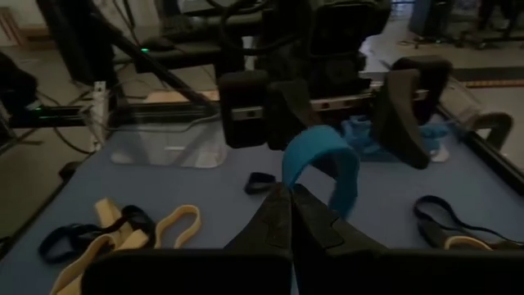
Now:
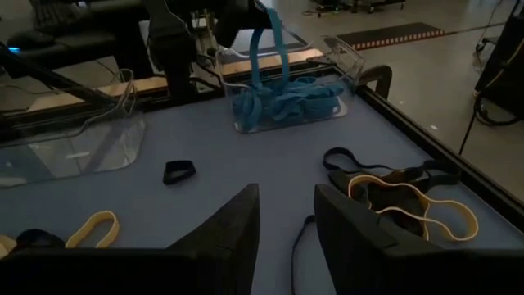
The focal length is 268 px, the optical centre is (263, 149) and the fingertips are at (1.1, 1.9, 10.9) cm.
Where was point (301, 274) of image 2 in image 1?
out of view
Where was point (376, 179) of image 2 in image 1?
[483, 245]
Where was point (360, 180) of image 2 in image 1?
[461, 242]
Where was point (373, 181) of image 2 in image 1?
[479, 247]
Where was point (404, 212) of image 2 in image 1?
out of view
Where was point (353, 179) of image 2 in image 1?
[452, 238]
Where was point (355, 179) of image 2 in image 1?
[455, 239]
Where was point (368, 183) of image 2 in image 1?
[471, 248]
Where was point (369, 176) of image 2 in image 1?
[474, 240]
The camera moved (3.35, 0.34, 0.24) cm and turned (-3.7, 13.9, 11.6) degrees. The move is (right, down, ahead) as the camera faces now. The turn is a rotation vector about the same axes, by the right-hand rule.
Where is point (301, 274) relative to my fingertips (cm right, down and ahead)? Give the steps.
Same point in image 1: out of view, so can't triangulate
Depth by eye ≈ 29.1 cm
Right of the camera = (x − centre x) × depth ÷ focal length = (301 − 263) × 29.1 ÷ 268 = 4.1 cm
Down from the camera = (y − centre y) × depth ÷ focal length = (274 − 149) × 29.1 ÷ 268 = 13.6 cm
From the fingertips = (right, down, depth) − fingertips = (4.1, 13.6, 29.1) − (1.1, 1.9, 10.9) = (3.0, 11.7, 18.2) cm
Is that point where the fingertips would close? no
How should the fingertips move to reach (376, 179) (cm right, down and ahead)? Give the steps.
Same point in image 1: (483, 245)
Lens distortion: small, but the shift is too small to rely on once the turn is undone
Depth by eye ≈ 33.6 cm
Right of the camera = (x − centre x) × depth ÷ focal length = (376 − 263) × 33.6 ÷ 268 = 14.2 cm
Down from the camera = (y − centre y) × depth ÷ focal length = (179 − 149) × 33.6 ÷ 268 = 3.8 cm
From the fingertips = (right, down, depth) − fingertips = (14.2, 3.8, 33.6) − (1.1, 1.9, 10.9) = (13.1, 1.9, 22.7) cm
Is that point where the fingertips would close? no
